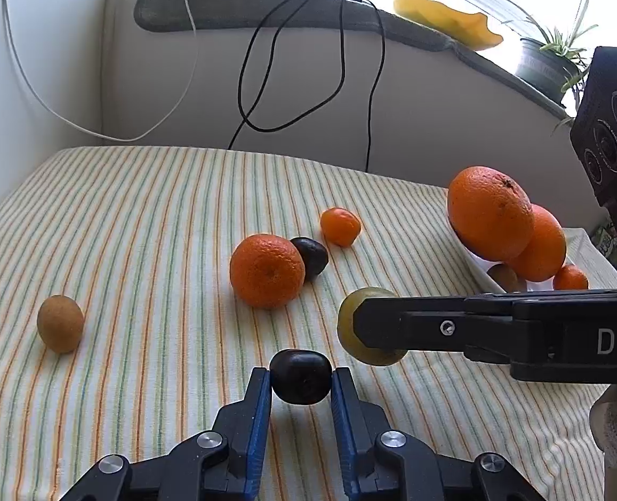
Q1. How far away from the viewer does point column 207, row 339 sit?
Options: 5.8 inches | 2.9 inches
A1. 5.8 inches

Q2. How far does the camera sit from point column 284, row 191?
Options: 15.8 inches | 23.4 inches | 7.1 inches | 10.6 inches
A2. 10.6 inches

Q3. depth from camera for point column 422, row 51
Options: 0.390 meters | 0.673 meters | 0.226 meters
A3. 0.390 meters

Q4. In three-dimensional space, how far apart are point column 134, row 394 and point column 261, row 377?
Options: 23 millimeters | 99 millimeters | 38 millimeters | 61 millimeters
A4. 61 millimeters

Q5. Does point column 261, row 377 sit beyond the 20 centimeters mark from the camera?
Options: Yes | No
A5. No

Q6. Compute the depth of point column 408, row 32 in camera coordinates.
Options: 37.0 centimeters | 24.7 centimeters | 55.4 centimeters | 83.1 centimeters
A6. 37.0 centimeters

